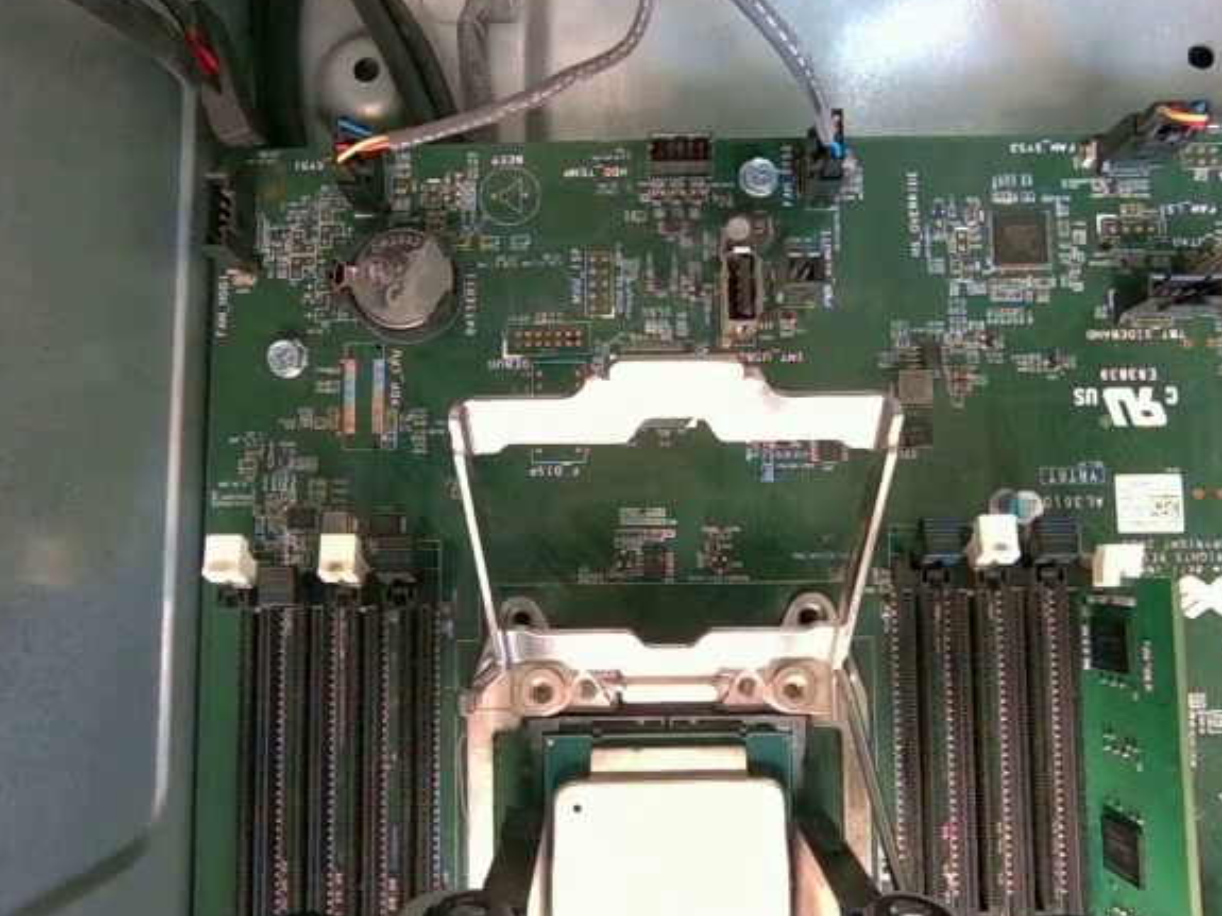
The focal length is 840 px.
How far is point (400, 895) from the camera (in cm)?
15.6
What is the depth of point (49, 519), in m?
0.126
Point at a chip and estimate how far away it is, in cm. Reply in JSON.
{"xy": [1021, 247], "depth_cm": 16.6}
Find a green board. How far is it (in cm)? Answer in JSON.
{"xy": [676, 534], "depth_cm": 16.3}
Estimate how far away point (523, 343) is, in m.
0.167
